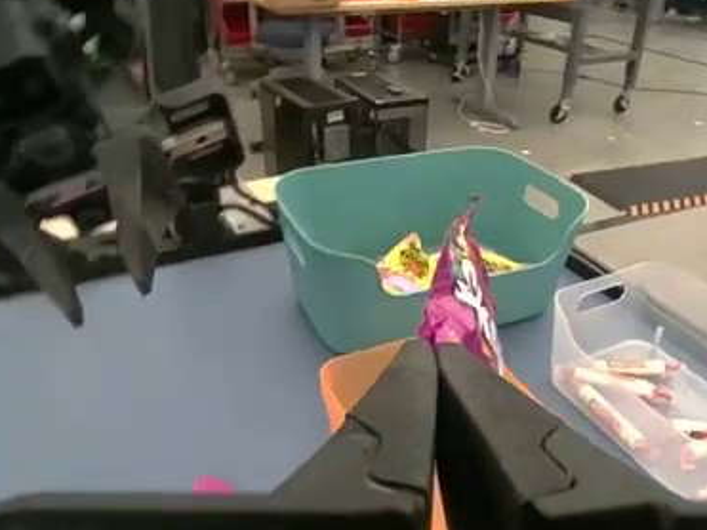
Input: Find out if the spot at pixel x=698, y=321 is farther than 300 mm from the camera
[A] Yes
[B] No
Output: A
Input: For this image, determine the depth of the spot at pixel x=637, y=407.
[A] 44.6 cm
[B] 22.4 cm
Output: A
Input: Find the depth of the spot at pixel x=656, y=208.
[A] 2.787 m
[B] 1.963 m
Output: A
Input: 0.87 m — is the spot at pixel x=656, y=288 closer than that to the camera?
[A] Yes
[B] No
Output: A
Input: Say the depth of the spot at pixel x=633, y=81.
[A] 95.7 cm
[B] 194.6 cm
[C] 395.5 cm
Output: C
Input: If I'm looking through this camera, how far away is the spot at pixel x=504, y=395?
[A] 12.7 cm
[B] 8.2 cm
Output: B
